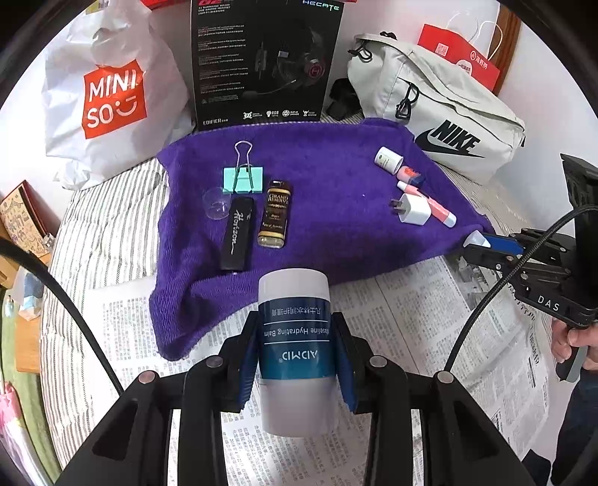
Input: The purple towel located at <329, 176> is how far from the camera, in centimetres? Roughly is fine.
Output: 26
Input: What distance is the binder clip located at <243, 180> from the camera at, in centimetres? Roughly is fine.
Output: 23
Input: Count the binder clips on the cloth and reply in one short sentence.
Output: There is one binder clip.
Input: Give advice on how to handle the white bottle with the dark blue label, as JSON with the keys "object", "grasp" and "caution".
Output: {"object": "white bottle with dark blue label", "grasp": "close the jaws evenly on both sides of its body", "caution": "use moderate force so it neither slips nor gets squashed"}
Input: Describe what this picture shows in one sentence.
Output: A black gripper holds a white bottle with a dark blue label over newspaper, in front of a purple cloth with small items on it, with a Miniso bag, a black box and a Nike bag behind.
